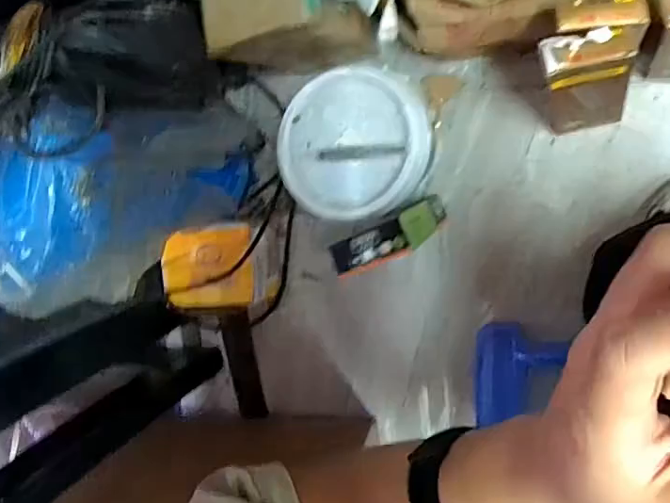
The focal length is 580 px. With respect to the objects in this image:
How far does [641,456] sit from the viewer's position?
0.511 feet

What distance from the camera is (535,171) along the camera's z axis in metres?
0.735

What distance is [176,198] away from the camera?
643 millimetres

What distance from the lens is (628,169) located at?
69.0 cm

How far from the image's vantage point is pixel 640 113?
67.9 centimetres

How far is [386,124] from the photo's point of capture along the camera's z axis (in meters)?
0.631

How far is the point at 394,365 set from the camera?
85.9 centimetres

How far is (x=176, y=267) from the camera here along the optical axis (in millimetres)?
849

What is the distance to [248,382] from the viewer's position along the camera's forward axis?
0.929 meters
